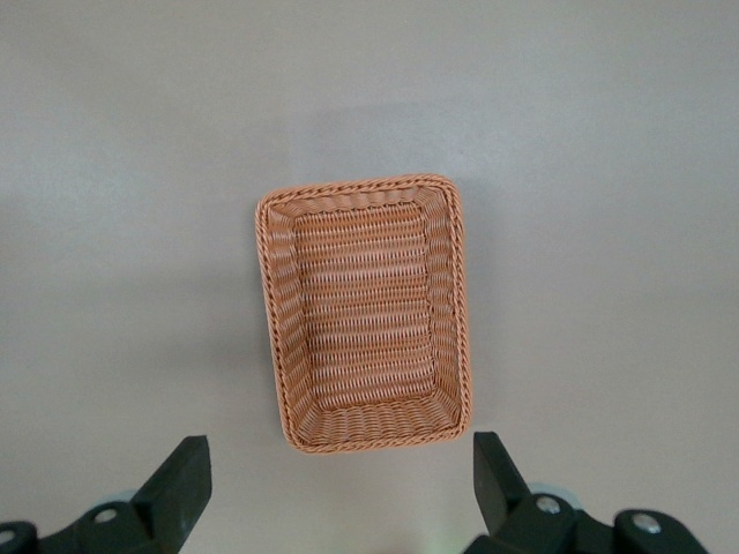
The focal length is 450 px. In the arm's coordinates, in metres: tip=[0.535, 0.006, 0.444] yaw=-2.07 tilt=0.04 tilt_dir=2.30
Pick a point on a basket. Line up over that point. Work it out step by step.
Basket: pixel (363, 256)
Where the gripper would land: (365, 271)
Gap right in the image ~ -0.003 m
Gap up in the image ~ 0.021 m
Image right, in the arm's axes = (cos(yaw), sin(yaw)) = (cos(-2.07), sin(-2.07)) = (-0.479, -0.878)
Image up, in the arm's axes = (-sin(yaw), cos(yaw)) = (0.878, -0.479)
Move = gap right * image right + gap up * image up = -0.003 * (-0.479, -0.878) + 0.021 * (0.878, -0.479) = (0.020, -0.007) m
Goal = tip + move = (0.535, 0.006) + (0.020, -0.007) = (0.555, -0.001) m
Length of the move = sqrt(0.020**2 + (-0.007)**2) = 0.021 m
Already lined up (within 0.02 m)? 0.021 >= 0.02, so no
